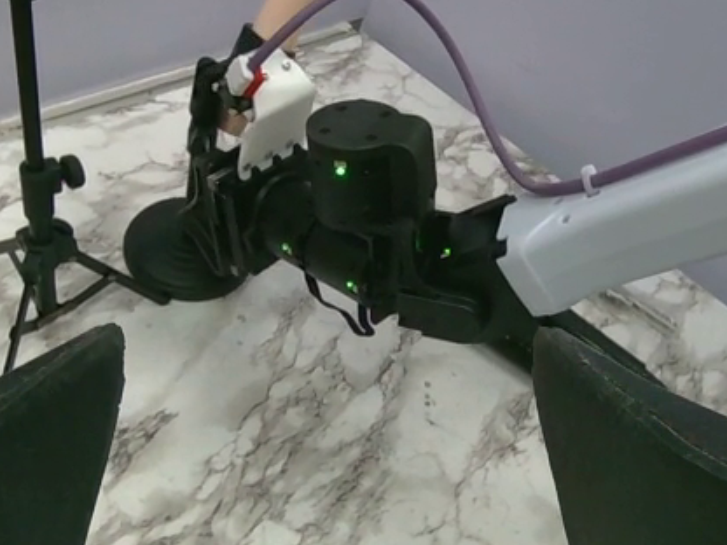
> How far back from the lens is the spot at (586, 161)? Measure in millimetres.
847 millimetres.
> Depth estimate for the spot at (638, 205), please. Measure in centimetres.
33.7 centimetres.
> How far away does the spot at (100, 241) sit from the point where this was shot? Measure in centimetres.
59.0 centimetres.
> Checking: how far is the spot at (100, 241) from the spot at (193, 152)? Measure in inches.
5.8 inches.
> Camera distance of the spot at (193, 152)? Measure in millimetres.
502 millimetres.
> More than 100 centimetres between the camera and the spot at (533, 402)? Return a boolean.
False
